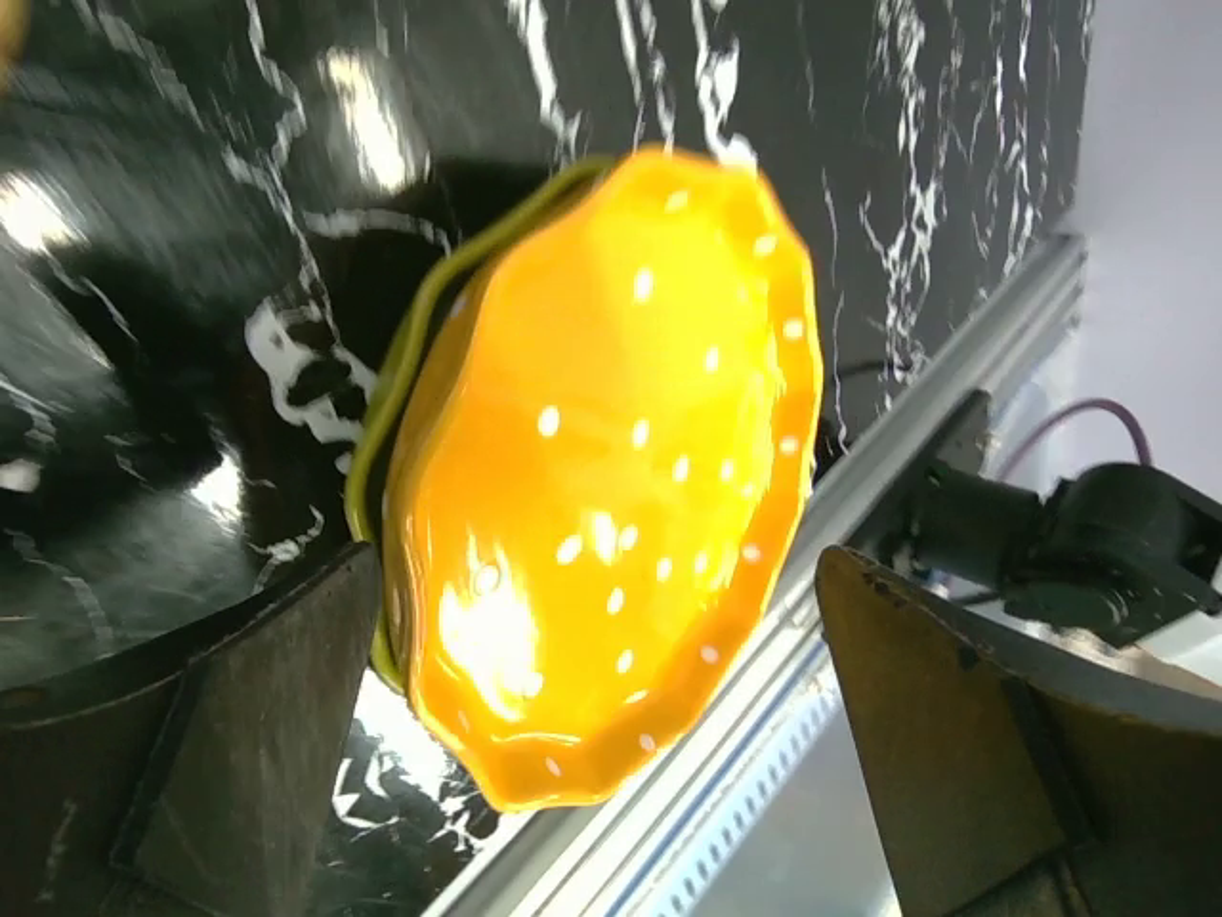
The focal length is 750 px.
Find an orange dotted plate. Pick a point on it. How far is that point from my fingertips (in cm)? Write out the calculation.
Where the fingertips would meet: pixel (604, 562), depth ≈ 14.9 cm
Orange dotted plate: pixel (600, 478), depth ≈ 21.9 cm
Ahead = object depth − fingertip depth = 21.9 − 14.9 = 7.0 cm
Right of the fingertips ≈ -0.2 cm
Down from the fingertips ≈ -1.5 cm
Straight-line distance = √(ahead² + right² + down²) = √(7.0² + (-0.2)² + (-1.5)²) = 7.2 cm
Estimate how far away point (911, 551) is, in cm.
45.3
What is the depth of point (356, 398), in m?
0.189
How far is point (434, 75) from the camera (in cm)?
18.1
